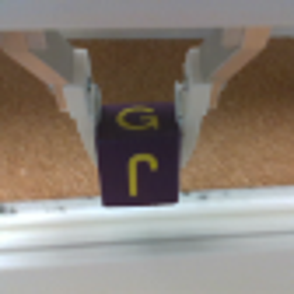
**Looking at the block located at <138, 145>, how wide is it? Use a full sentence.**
The real-world width of the block located at <138, 145> is close to 3.3 cm.

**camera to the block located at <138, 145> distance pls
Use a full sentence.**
The block located at <138, 145> appears at a camera distance of 15.4 cm.

